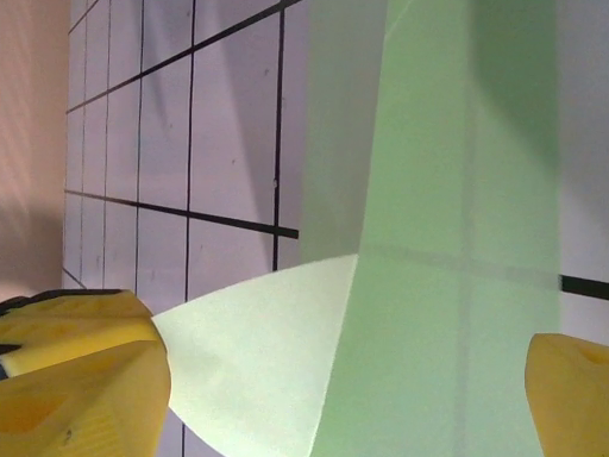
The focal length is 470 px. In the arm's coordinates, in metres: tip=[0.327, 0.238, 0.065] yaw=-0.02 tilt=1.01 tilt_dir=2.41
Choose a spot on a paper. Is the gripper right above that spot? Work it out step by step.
Paper: at (453, 256)
Going straight down, the gripper lands at: (494, 329)
Offset right in the picture ≈ -0.011 m
Offset up in the picture ≈ 0.019 m
Picture right, in the arm's axes = (cos(yaw), sin(yaw)) = (cos(-0.02), sin(-0.02)) = (1.000, -0.020)
Picture up, in the arm's axes = (-sin(yaw), cos(yaw)) = (0.020, 1.000)
Move = offset right × picture right + offset up × picture up = -0.011 × (1.000, -0.020) + 0.019 × (0.020, 1.000) = (-0.011, 0.019) m
New position = tip + move = (0.327, 0.238) + (-0.011, 0.019) = (0.316, 0.257) m
Distance to move = √((-0.011)² + 0.019²) = 0.022 m
Lined up (within 0.02 m)? 0.022 ≥ 0.02, so no
